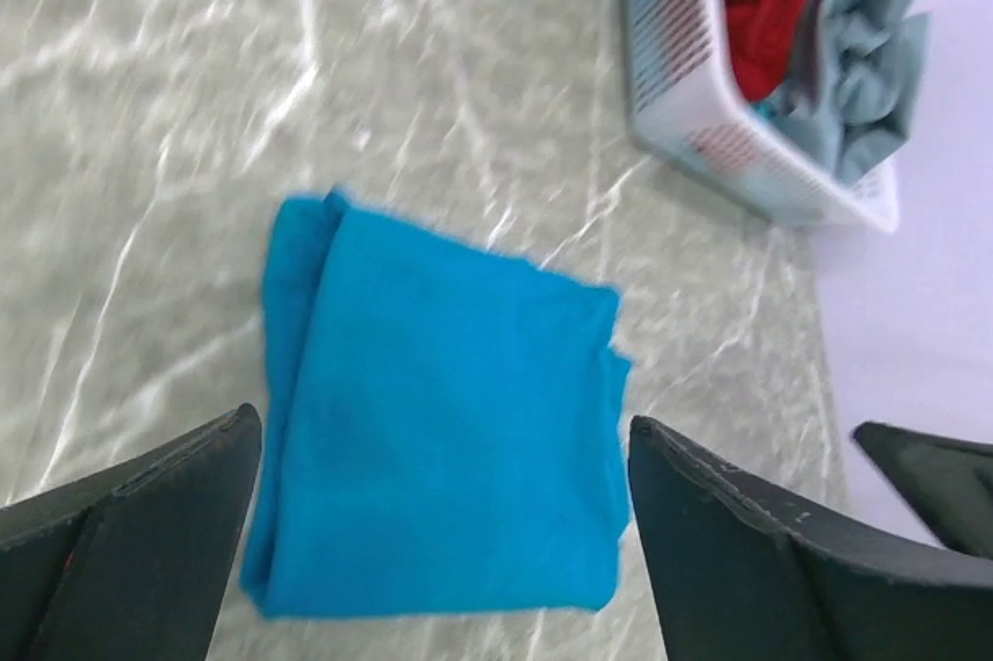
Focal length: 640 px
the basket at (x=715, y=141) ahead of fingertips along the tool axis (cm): 36.8
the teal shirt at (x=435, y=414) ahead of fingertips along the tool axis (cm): 10.8
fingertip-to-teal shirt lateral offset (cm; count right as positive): -1.2
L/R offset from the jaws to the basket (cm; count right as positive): +19.7
